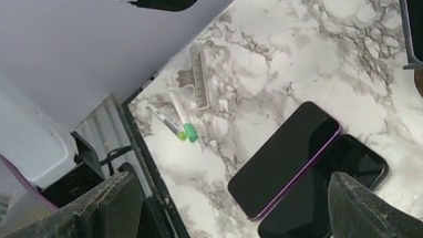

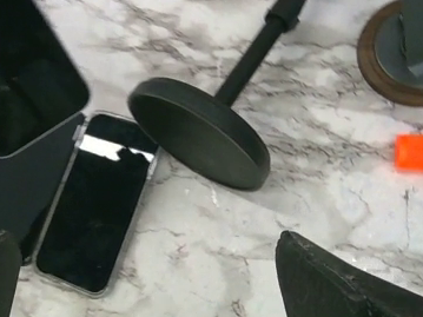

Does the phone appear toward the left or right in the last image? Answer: left
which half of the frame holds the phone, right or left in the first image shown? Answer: right
